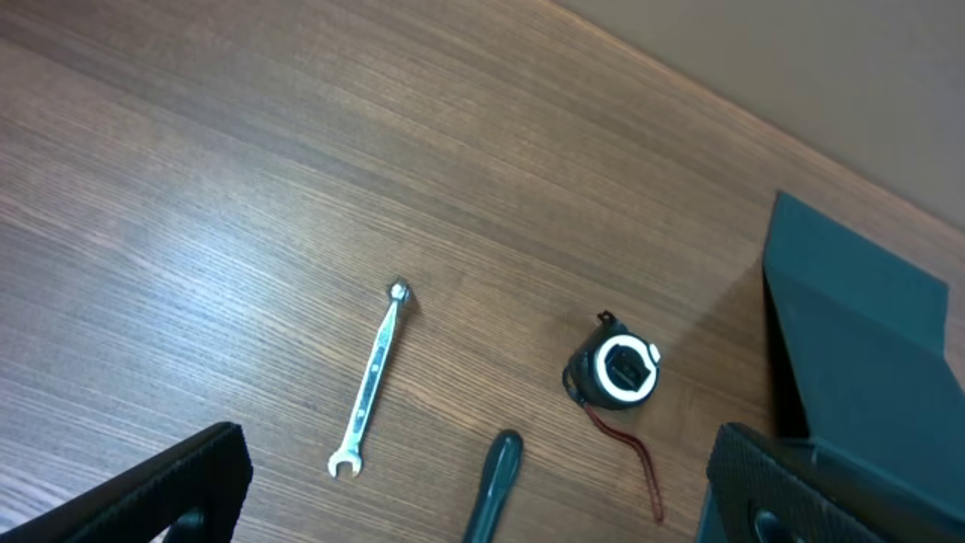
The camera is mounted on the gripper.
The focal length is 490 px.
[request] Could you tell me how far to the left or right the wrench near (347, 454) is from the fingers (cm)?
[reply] Left: 8.4 cm
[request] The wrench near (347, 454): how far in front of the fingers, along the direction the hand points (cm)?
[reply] Approximately 15.3 cm
